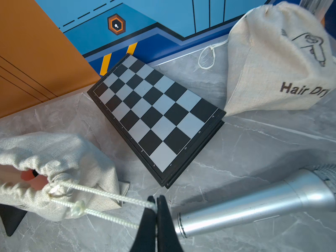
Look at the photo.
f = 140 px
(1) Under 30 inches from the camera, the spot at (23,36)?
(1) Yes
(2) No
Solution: (1)
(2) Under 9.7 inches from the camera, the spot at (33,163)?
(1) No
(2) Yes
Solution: (2)
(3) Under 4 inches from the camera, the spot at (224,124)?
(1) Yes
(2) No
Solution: (2)
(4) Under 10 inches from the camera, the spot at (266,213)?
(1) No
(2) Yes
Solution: (2)
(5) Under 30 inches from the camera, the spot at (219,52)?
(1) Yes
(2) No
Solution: (1)
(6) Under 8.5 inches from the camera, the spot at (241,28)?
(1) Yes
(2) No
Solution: (2)
